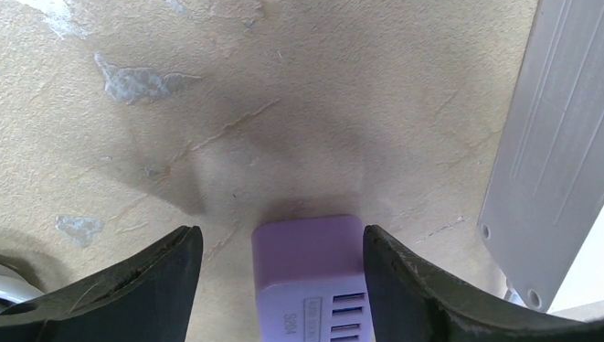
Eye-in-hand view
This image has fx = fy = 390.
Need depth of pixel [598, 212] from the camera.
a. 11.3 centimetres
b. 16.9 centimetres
a
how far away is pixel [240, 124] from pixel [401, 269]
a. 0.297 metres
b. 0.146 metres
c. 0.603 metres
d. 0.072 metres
d
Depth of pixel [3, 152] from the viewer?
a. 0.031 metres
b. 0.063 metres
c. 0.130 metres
c
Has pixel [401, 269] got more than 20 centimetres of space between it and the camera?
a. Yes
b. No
b
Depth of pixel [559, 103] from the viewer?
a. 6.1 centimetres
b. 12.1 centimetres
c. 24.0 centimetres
b
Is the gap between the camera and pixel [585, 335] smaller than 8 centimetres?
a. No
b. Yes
b
